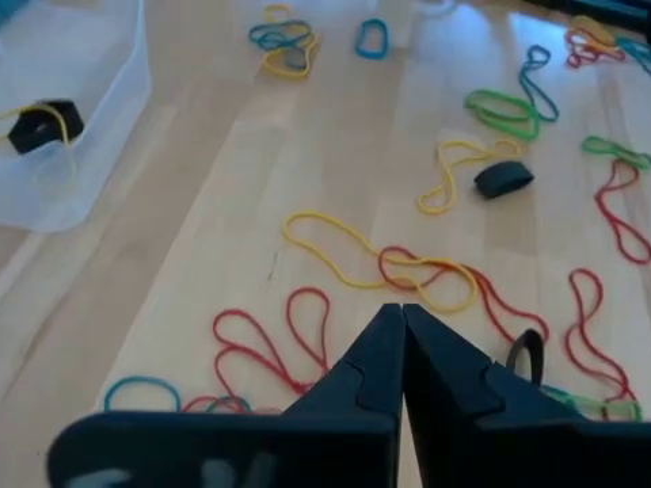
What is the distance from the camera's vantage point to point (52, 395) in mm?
258

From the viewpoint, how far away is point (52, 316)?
0.283 m

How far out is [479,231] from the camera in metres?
0.363

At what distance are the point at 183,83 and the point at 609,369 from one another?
43.0 cm

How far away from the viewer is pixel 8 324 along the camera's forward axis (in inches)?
10.90

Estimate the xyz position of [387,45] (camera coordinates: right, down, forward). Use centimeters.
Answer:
(7.0, -22.4, 49.4)

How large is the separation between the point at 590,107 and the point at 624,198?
13.3 cm

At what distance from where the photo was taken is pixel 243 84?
1.397 feet

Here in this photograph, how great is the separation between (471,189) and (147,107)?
29.6 centimetres

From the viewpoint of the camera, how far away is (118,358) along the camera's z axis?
0.898 feet

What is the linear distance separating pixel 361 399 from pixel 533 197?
1.268 feet

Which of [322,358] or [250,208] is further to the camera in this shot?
[250,208]

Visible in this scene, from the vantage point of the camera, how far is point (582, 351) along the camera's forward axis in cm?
31.2

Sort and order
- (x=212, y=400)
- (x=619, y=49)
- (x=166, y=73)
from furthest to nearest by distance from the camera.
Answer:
(x=619, y=49) → (x=166, y=73) → (x=212, y=400)

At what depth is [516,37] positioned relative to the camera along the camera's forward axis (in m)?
0.543

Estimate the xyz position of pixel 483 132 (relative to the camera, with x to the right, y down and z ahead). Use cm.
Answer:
(15.9, -11.2, 43.3)

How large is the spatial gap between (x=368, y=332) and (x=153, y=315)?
0.238m

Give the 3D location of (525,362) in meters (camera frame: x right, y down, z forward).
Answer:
(0.142, 0.084, 0.302)

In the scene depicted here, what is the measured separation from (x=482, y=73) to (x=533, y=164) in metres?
0.138

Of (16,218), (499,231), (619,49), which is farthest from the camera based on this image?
(619,49)

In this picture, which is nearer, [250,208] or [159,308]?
[159,308]

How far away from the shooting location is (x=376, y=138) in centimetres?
40.9

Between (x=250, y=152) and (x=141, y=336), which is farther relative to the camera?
(x=250, y=152)
